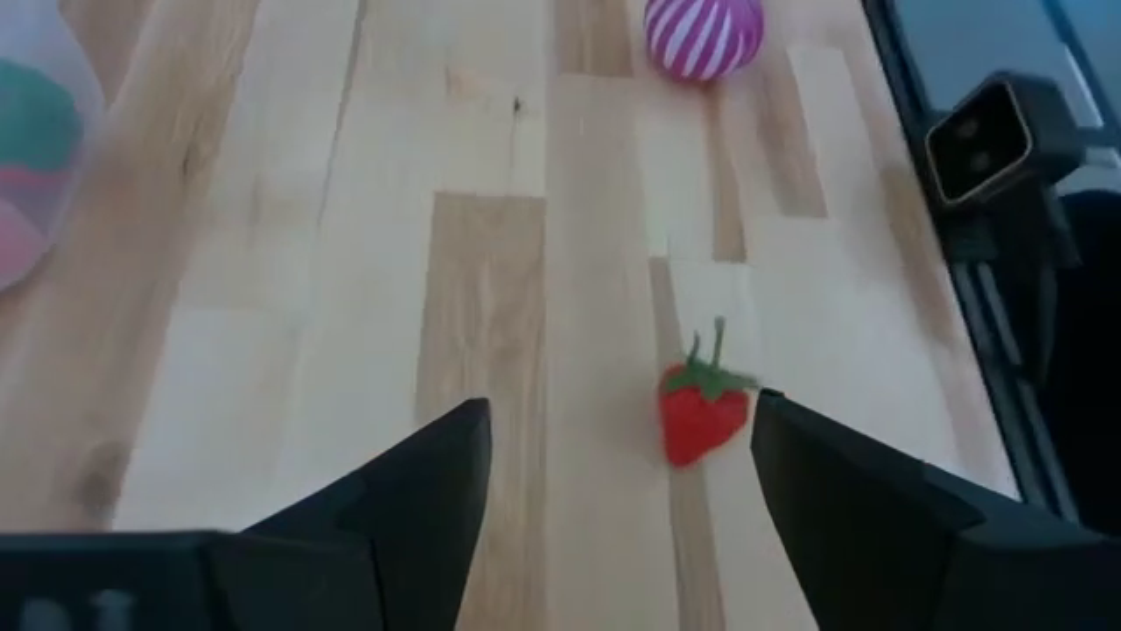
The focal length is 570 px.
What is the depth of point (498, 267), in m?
0.23
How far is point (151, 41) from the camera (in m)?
0.25
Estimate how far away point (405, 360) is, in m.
0.21
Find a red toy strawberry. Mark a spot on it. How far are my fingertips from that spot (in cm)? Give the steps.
Where the fingertips would meet: at (618, 421), depth ~ 11.0 cm
Red toy strawberry: at (703, 397), depth ~ 18.5 cm
Forward = object depth - fingertip depth = 18.5 - 11.0 = 7.5 cm
Right of the fingertips ~ 3.5 cm
Down from the fingertips ~ 0.5 cm
Distance = sqrt(forward**2 + right**2 + down**2) = sqrt(7.5**2 + 3.5**2 + 0.5**2) = 8.3 cm
